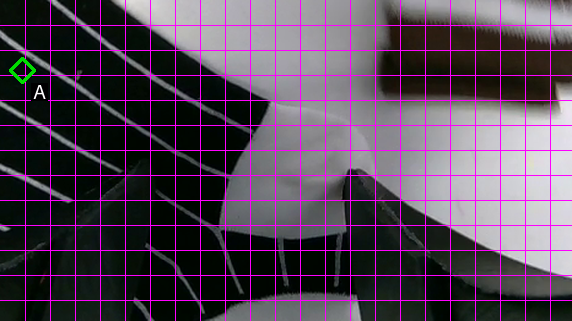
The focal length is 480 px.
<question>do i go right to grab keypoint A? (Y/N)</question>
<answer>N</answer>
